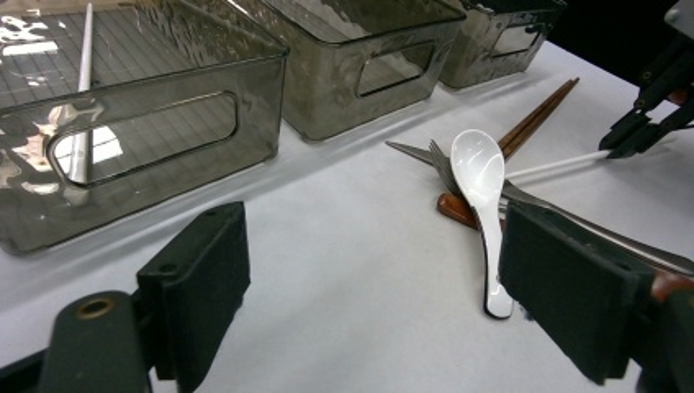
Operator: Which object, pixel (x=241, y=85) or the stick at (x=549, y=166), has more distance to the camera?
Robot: the stick at (x=549, y=166)
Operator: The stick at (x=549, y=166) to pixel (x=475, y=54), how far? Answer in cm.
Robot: around 12.1 centimetres
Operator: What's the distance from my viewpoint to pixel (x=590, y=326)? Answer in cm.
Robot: around 7.0 centimetres
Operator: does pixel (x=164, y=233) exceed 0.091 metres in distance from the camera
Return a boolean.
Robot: true
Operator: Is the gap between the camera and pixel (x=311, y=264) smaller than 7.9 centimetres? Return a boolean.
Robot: false
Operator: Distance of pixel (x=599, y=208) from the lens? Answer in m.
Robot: around 0.277 metres
